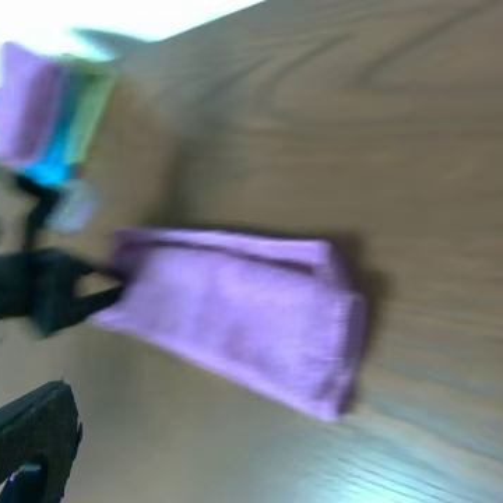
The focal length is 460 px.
Question: For alignment with the cloth at (242, 301), would you move the gripper left or right?
Answer: left

Question: Along the approach vector, what's the offset from the TCP to the cloth at (242, 301)?
Answer: 22.8 cm

